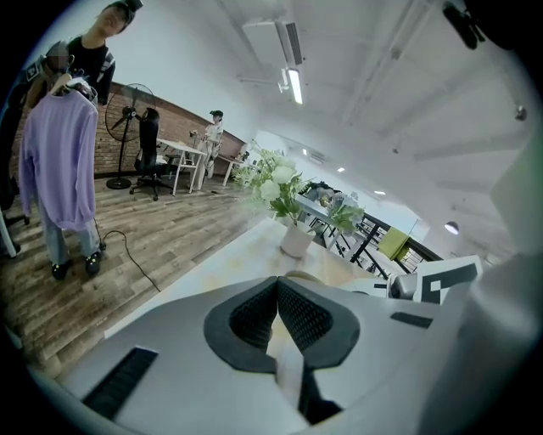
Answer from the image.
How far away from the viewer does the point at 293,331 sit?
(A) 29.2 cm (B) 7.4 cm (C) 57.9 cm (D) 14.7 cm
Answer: B
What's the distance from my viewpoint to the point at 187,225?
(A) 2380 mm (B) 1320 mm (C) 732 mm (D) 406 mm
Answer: B
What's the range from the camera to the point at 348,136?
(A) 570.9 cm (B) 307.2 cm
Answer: B
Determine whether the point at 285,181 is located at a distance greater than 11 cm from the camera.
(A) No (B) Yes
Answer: B
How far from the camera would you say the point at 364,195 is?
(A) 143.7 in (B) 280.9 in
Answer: A
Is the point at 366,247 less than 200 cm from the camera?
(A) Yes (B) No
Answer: A
